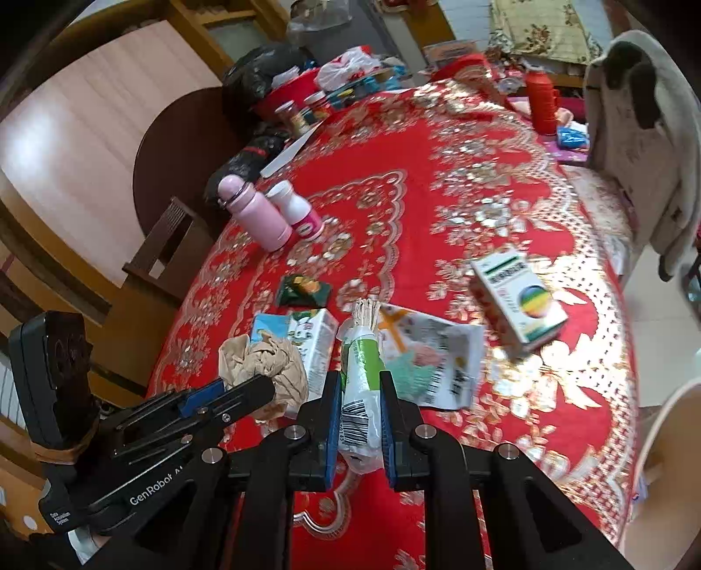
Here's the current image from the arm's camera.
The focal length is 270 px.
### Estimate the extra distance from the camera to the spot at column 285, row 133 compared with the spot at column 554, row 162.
79.2 cm

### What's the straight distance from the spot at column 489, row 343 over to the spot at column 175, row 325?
66.5 cm

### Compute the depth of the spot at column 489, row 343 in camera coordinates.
23.2 cm

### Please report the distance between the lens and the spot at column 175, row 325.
57.0 cm

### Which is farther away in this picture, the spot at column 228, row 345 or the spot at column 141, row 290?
The spot at column 141, row 290

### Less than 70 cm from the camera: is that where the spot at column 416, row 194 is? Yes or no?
Yes

